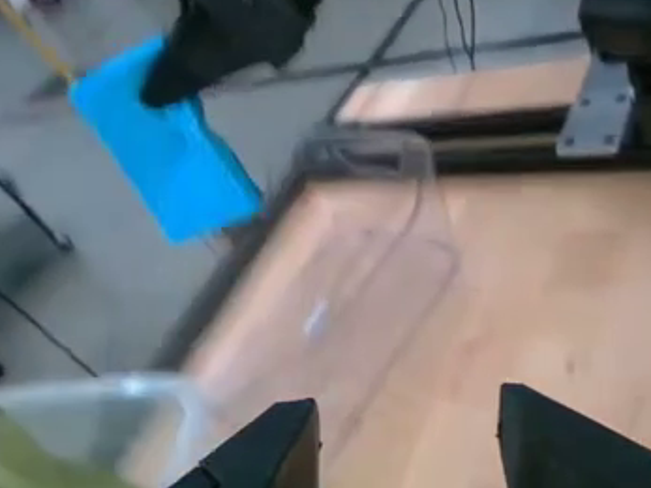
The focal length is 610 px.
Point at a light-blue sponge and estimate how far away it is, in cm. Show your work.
Position in the image: (181, 166)
Edges: (108, 60), (218, 228)
Apparent size = sqrt((218 - 108)**2 + (228 - 60)**2) = 201 px
Actual size ~ 10.1 cm
Distance from the camera = focal length * actual size / apparent size = 610 * 10.1 / 201 = 30.7 cm
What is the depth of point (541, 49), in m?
2.305
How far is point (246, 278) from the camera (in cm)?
61.4
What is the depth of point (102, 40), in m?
5.001
